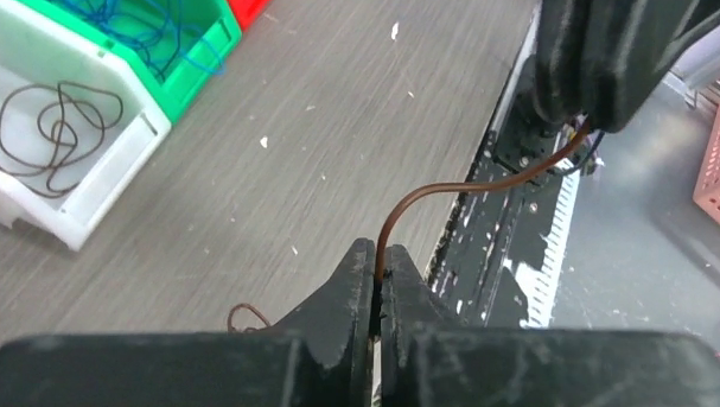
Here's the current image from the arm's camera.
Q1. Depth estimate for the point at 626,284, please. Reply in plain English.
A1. That's 57.1 cm.

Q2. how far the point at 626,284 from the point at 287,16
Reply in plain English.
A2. It's about 48.2 cm.

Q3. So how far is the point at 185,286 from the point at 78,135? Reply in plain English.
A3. 14.7 cm or so.

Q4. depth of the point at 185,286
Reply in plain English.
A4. The camera is 39.9 cm from the point at 185,286.

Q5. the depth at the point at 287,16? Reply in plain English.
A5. Around 54.9 cm.

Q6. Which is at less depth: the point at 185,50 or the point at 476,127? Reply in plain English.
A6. The point at 185,50, it seems.

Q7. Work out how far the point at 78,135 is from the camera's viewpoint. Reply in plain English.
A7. Looks like 41.1 cm.

